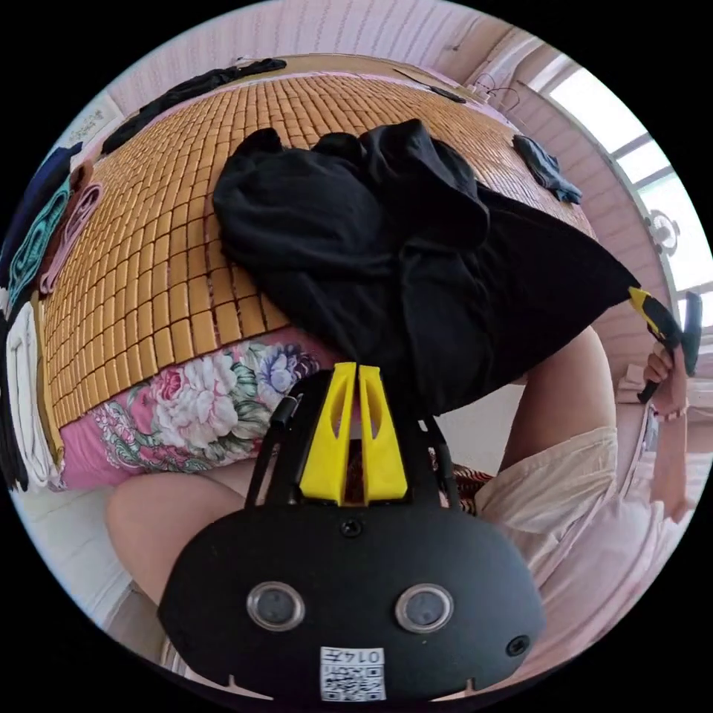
Operator: Assess if the spot at (422, 518) is at a larger distance from the camera than the spot at (279, 246).
Robot: no
Operator: Give me the range from the camera to the spot at (445, 266).
Robot: About 0.199 metres from the camera.
Operator: Is the spot at (474, 503) in excess of 0.1 metres from the lens?
Robot: yes
Operator: How far away from the viewer does the spot at (506, 286) sit?
Robot: The camera is 0.217 metres from the spot at (506, 286).
Operator: Distance of the spot at (476, 434) from the lens?
Robot: Approximately 0.905 metres.
